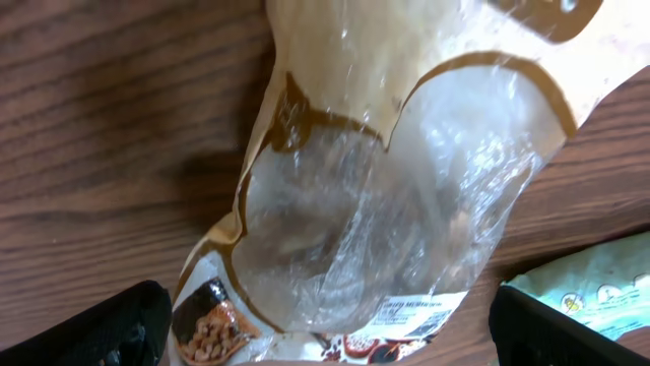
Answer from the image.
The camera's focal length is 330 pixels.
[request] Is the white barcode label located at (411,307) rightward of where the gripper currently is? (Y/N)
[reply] Y
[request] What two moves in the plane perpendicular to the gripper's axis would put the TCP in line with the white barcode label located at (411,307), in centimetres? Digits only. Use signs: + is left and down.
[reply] (-3.6, 3.2)
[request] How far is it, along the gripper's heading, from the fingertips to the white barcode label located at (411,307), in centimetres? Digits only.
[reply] 2.7
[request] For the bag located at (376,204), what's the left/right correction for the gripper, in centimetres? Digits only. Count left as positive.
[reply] -1.7
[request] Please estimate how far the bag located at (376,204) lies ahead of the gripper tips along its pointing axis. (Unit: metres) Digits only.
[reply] 0.022
